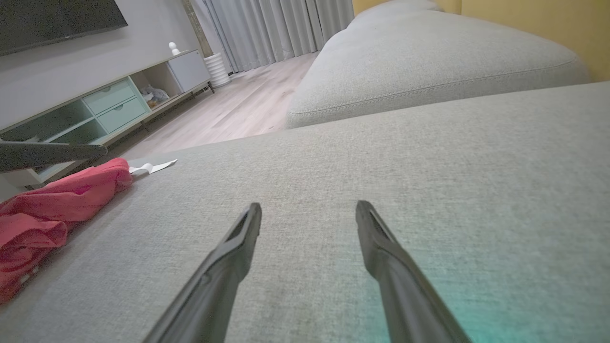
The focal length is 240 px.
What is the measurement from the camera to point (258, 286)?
0.123 metres

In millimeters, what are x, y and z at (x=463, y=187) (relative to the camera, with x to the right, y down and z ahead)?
(93, -2, 137)

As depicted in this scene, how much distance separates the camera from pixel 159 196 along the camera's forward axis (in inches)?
9.38

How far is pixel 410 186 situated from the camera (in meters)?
0.150

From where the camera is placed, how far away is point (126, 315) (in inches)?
5.22

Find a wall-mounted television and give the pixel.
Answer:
(48, 19)

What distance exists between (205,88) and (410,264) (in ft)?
11.611

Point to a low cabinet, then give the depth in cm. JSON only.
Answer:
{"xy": [115, 105], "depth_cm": 179.1}

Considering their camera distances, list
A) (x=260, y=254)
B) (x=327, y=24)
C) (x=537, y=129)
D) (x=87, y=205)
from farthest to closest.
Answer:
1. (x=327, y=24)
2. (x=87, y=205)
3. (x=537, y=129)
4. (x=260, y=254)

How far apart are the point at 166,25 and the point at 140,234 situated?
336.0 cm

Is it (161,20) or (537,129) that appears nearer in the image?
(537,129)

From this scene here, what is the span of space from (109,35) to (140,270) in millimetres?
2902

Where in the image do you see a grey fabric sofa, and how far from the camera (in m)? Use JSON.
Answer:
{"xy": [429, 156], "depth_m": 0.169}

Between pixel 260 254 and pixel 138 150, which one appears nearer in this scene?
pixel 260 254

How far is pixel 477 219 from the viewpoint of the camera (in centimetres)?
11.9

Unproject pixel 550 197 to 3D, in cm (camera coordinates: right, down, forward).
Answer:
(12.7, 0.3, 11.7)

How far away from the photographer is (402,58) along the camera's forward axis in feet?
1.569

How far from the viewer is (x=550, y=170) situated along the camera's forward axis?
13.1 centimetres

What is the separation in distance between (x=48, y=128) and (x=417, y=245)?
2.445m

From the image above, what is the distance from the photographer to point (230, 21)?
10.565 feet

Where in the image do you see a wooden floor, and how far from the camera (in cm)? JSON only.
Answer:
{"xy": [238, 115], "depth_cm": 180.0}
